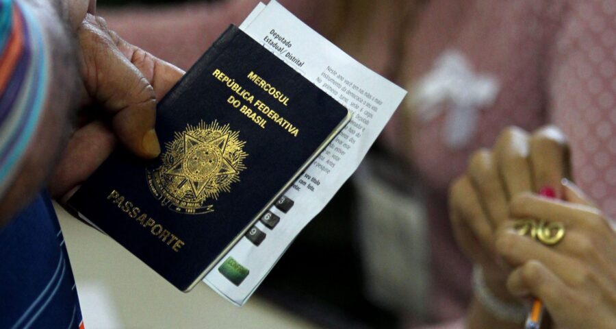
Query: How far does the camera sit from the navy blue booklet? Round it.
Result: 48 cm
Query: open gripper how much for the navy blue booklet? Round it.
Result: 7 cm
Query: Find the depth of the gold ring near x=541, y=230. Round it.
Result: 61 cm
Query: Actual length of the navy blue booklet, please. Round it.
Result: 12 cm
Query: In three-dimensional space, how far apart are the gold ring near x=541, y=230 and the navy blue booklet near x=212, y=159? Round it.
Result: 24 cm
